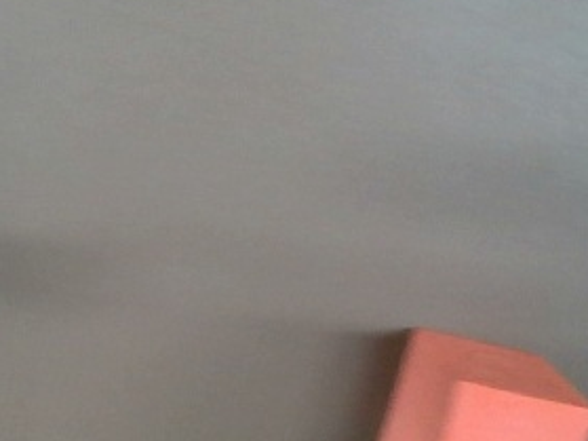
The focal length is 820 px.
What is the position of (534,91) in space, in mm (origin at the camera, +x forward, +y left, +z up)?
(353, -100, 54)

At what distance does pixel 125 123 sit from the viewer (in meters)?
0.336

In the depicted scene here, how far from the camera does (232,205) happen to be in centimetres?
34.8

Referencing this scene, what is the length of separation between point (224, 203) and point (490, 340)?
0.442 ft

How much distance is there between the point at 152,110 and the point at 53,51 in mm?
47

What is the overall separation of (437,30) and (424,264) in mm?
100

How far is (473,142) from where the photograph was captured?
354 millimetres

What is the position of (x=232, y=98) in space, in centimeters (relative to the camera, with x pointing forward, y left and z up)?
(33.8, 2.6, 5.1)

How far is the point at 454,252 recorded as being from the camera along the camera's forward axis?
36.4 cm

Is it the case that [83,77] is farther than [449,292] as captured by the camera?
No

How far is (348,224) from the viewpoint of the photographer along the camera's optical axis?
35.6 centimetres

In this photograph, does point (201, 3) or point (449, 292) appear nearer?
point (201, 3)

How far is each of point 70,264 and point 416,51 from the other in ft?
0.562

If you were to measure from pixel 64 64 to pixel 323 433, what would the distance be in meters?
0.199

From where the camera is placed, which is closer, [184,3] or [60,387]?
[184,3]

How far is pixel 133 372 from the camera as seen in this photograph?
35.8cm

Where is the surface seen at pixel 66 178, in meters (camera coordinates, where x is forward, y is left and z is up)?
(0.337, 0.096, 0.018)

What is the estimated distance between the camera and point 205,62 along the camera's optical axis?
1.096 feet

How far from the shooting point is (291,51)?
33.7 centimetres

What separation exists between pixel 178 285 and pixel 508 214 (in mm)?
147

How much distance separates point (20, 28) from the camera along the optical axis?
0.322 m
